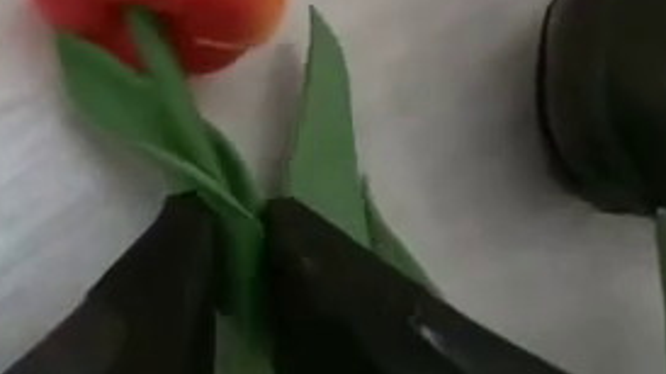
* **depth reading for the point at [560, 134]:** 12.9 centimetres
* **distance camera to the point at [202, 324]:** 7.9 centimetres
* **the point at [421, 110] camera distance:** 14.5 centimetres
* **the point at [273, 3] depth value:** 11.0 centimetres
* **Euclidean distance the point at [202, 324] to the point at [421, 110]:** 7.7 centimetres
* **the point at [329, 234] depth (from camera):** 9.5 centimetres
